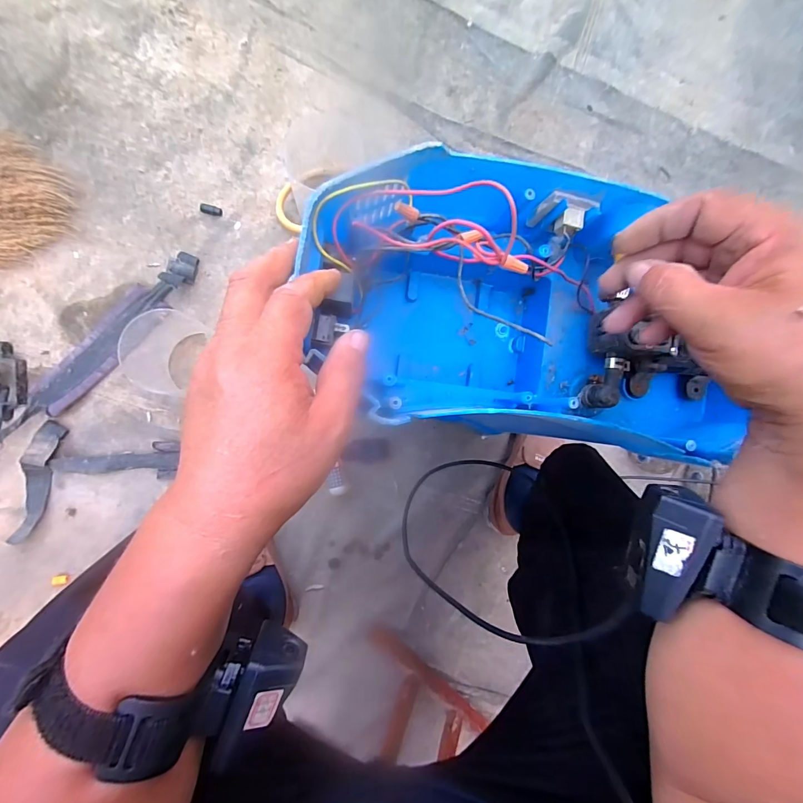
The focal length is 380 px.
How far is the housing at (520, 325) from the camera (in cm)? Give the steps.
Edge pixels: (305, 356), (747, 413)
Actual size: about 36.3 cm
Size in the image = sqrt((747 - 305)^2 + (413 - 356)^2) = 446 px
Distance from the camera = focal length * actual size / size in the image = 380 * 36.3 / 446 = 30.9 cm
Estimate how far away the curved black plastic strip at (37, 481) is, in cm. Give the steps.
Edge pixels: (51, 419), (16, 544)
Actual size: about 20.8 cm
Size in the image = sqrt((51 - 16)^2 + (544 - 419)^2) = 130 px
Distance from the camera = focal length * actual size / size in the image = 380 * 20.8 / 130 = 60.8 cm
